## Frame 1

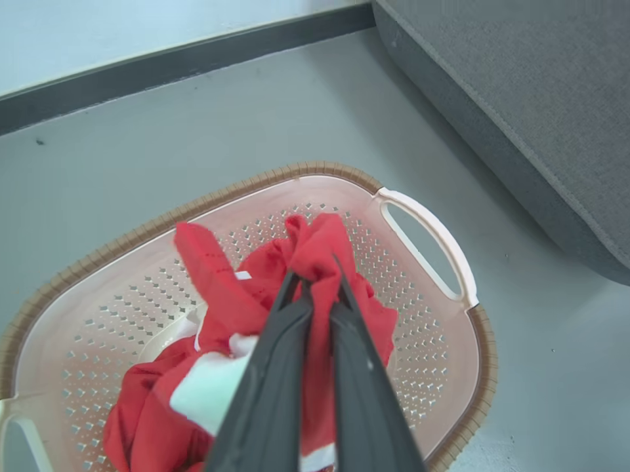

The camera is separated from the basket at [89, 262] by 20.5 centimeters.
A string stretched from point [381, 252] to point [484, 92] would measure 23.1 centimeters.
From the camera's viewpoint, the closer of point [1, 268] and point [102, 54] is point [1, 268].
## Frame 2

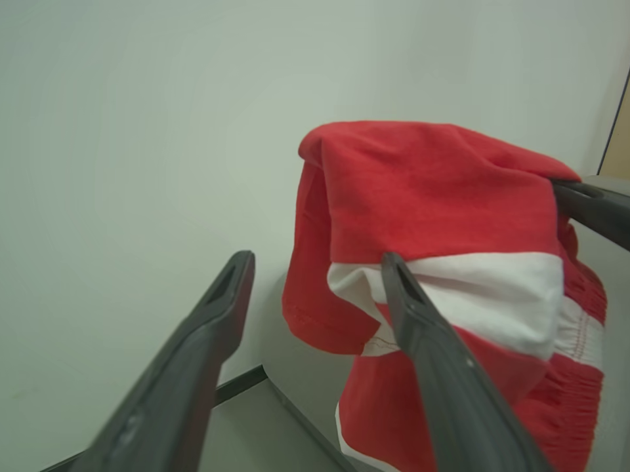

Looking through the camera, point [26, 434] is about 45.1 centimeters away.
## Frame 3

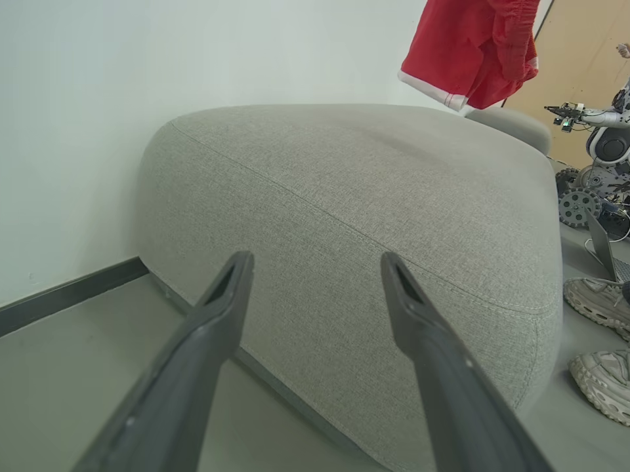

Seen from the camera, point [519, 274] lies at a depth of 28.8 centimeters.
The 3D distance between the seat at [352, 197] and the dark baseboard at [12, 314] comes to 51.1 centimeters.
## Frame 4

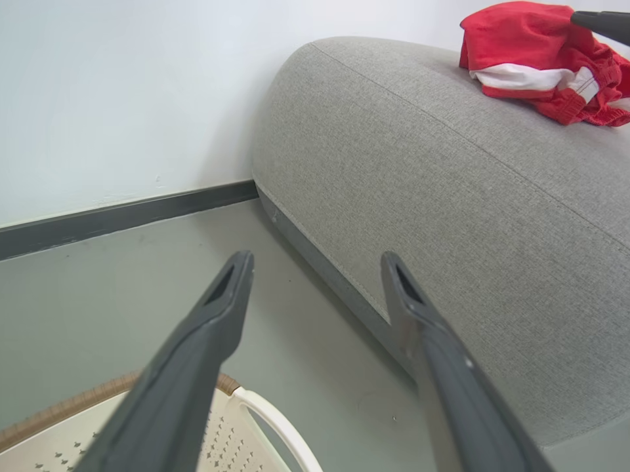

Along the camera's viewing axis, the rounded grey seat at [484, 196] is 28.3 centimeters out.
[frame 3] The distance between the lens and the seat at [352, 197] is 32.6 centimeters.
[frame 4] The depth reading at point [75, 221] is 44.2 centimeters.
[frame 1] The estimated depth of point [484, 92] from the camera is 35.9 centimeters.
